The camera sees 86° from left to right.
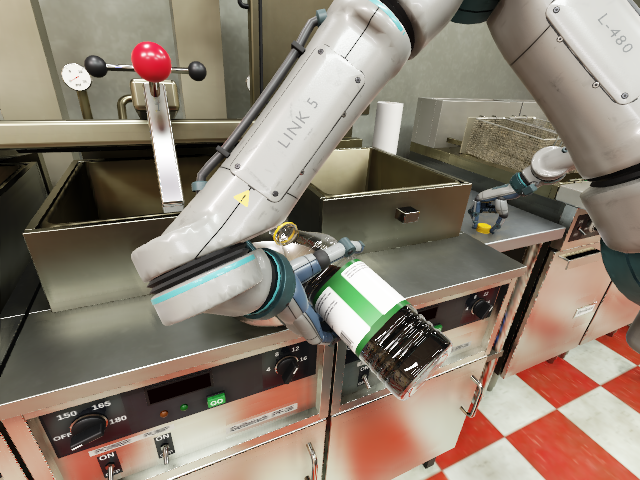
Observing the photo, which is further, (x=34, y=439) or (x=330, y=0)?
(x=330, y=0)

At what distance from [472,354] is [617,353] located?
140.8cm

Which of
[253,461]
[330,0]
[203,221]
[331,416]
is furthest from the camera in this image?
[330,0]

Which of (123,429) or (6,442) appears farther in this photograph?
(123,429)

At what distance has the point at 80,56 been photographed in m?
1.150

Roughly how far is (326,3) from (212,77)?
0.417 metres

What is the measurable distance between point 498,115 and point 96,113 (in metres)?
1.671

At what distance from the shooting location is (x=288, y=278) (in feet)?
0.978

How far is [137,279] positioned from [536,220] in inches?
43.81

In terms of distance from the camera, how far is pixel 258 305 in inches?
10.87

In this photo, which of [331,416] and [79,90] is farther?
[79,90]

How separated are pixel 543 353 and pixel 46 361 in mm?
1623

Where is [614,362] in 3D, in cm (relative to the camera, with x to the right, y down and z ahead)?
(141.8, 59.0, 164.3)

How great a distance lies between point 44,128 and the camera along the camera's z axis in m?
0.449

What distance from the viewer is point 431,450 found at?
3.290ft

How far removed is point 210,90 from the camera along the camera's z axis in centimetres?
111.8

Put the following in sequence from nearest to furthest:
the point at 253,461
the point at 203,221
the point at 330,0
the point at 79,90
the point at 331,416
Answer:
the point at 203,221 → the point at 253,461 → the point at 331,416 → the point at 79,90 → the point at 330,0

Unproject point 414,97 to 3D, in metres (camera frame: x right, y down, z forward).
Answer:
(0.487, -0.734, 1.758)

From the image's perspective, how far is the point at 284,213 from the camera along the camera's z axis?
0.816 ft

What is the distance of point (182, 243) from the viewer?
0.719 ft

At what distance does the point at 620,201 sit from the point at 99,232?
0.621m

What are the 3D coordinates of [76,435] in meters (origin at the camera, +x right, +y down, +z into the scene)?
(-0.339, 0.272, 0.475)

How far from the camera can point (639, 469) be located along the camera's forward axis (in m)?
1.189
